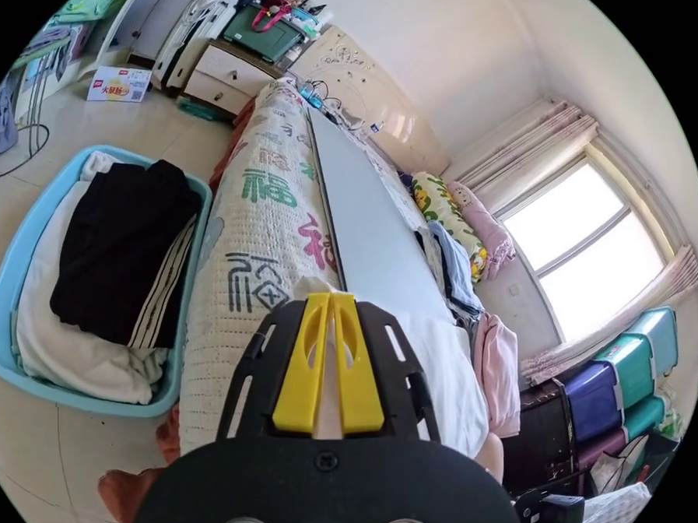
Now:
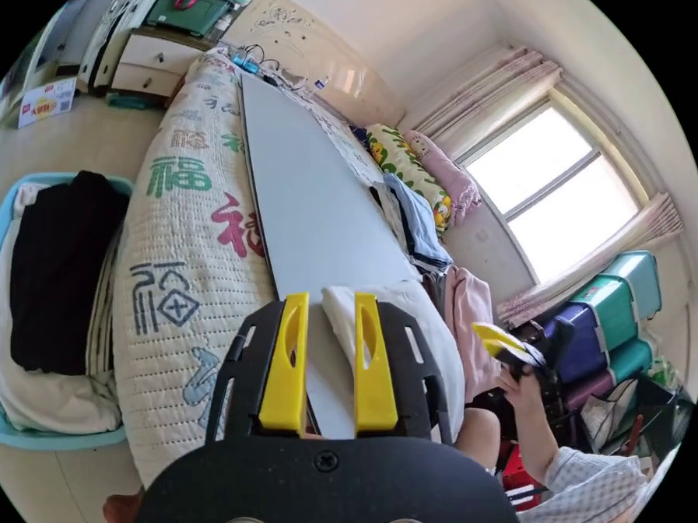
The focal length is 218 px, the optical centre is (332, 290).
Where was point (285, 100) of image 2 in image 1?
[344, 139]
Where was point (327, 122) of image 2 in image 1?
[379, 165]
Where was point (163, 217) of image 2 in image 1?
[259, 219]
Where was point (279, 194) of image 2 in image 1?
[349, 224]
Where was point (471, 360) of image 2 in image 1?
[494, 401]
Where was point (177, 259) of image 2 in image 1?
[272, 257]
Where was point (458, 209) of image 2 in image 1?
[493, 262]
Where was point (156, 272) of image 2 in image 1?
[252, 263]
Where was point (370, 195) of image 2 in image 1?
[415, 239]
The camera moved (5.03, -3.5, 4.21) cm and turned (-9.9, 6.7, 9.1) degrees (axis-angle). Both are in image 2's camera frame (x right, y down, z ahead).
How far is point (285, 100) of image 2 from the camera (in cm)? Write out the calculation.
Same point in image 1: (344, 139)
Lens distortion: too large to triangulate
Depth: about 84.0 cm
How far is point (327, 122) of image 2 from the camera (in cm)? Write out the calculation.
Same point in image 1: (379, 165)
Lens distortion: too large to triangulate
Depth: about 121.4 cm
